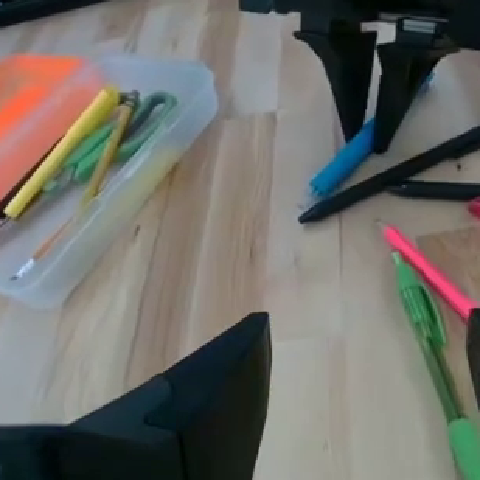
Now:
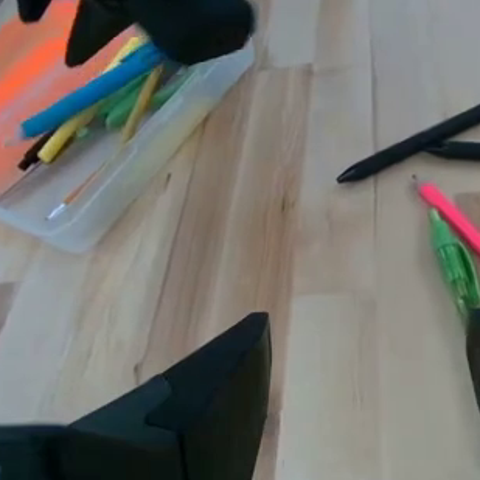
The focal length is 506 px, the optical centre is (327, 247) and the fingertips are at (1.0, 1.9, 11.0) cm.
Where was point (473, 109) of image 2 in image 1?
[430, 151]
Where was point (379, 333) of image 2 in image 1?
[348, 377]
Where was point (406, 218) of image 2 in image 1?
[370, 260]
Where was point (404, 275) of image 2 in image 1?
[370, 318]
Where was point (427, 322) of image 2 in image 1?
[395, 365]
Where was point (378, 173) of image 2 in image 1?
[340, 214]
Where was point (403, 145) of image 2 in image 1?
[364, 185]
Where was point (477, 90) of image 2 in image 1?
[435, 133]
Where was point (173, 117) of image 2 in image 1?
[140, 168]
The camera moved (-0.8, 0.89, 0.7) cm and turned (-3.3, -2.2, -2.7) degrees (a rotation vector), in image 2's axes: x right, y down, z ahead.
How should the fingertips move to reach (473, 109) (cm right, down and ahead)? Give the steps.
Same point in image 1: (430, 151)
Lens distortion: small
With the camera's turn undone = (430, 151) rotated by (3.3, 2.2, 2.7) degrees = (457, 125)
Disparity in x = 457 - 473 = -16 px
Pixels from centre = 457 - 327 = 130 px
Depth = (focal length × move right - pixels from centre × move ahead) / disparity = (506 × (-0.8) - 130 × 0.7) / (-16) = (-404.8 - 91) / (-16) = -495.8 / (-16) = 31.0 cm
Right of the camera = (x - centre x) × depth / focal length = (473 - 327) × 31.0 / 506 = 8.9 cm
Down from the camera = (y - centre y) × depth / focal length = (109 - 247) × 31.0 / 506 = -8.5 cm
Offset = (right, down, depth) - fingertips = (8.9, -8.5, 31.0) - (1.0, 1.9, 11.0) = (7.9, -10.4, 20.0) cm
Between the fingers? no
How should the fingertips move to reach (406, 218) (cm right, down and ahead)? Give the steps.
Same point in image 1: (370, 260)
Lens distortion: small
With the camera's turn undone = (370, 260) rotated by (3.3, 2.2, 2.7) degrees = (390, 233)
Disparity in x = 390 - 406 = -16 px
Pixels from centre = 390 - 327 = 63 px
Depth = (focal length × move right - pixels from centre × move ahead) / disparity = (506 × (-0.8) - 63 × 0.7) / (-16) = (-404.8 - 44.1) / (-16) = -448.9 / (-16) = 28.1 cm
Right of the camera = (x - centre x) × depth / focal length = (406 - 327) × 28.1 / 506 = 4.4 cm
Down from the camera = (y - centre y) × depth / focal length = (218 - 247) × 28.1 / 506 = -1.6 cm
Offset = (right, down, depth) - fingertips = (4.4, -1.6, 28.1) - (1.0, 1.9, 11.0) = (3.4, -3.5, 17.1) cm
Between the fingers? no
